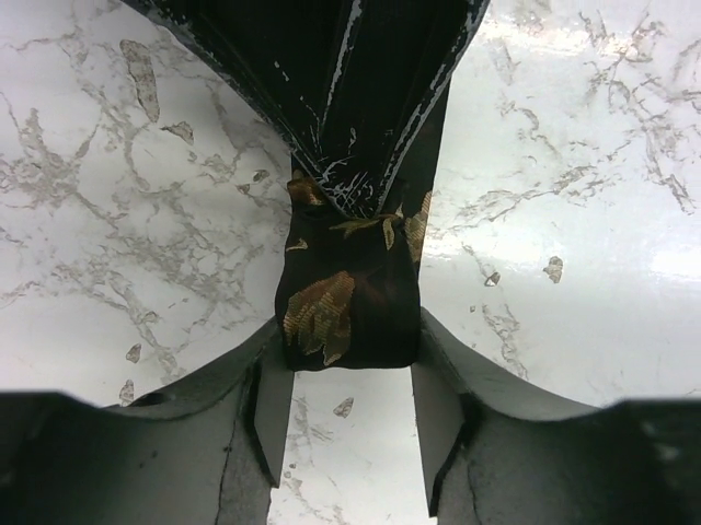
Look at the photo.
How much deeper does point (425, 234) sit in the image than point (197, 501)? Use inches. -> 4.0 inches
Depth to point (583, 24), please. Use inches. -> 5.8 inches
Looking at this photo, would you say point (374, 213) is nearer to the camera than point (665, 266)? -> yes
